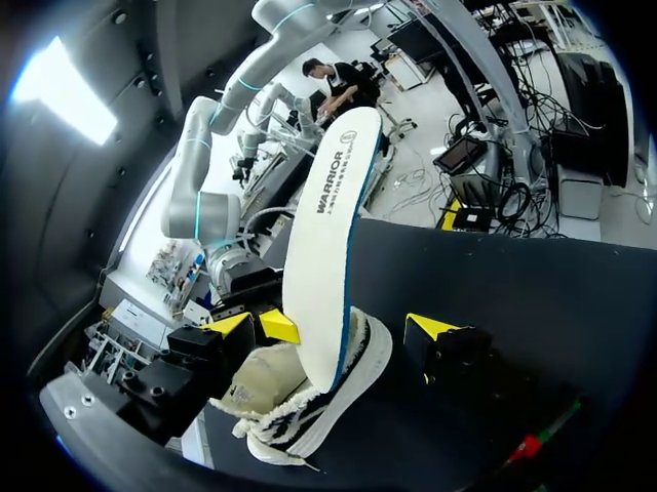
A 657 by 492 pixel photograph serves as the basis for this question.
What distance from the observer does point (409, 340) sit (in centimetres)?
9.5

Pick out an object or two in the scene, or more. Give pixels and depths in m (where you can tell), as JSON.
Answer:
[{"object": "shoe", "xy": [308, 405]}, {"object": "insole", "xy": [334, 226], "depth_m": 0.143}]

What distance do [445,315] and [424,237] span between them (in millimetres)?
111

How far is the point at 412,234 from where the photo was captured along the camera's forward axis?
28.2 centimetres

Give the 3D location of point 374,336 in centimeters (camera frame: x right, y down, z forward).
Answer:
(4.7, 10.2, 21.3)

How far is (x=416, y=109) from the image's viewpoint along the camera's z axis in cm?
237.4

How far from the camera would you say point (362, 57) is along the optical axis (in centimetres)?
435.3

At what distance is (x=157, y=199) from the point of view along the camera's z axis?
3.444 m

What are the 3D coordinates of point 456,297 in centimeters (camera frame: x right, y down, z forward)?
(12.6, 5.7, 18.6)

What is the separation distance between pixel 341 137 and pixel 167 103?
14.730 feet

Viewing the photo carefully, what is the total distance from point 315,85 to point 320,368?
6219 mm

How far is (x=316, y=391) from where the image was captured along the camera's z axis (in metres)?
0.161

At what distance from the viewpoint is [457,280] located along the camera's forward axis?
19.5 centimetres

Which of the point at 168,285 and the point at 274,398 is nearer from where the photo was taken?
the point at 274,398

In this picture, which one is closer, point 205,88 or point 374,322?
point 374,322

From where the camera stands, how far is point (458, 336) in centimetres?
6.2

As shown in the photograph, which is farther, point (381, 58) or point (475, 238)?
point (381, 58)

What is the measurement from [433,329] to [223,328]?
0.091 metres
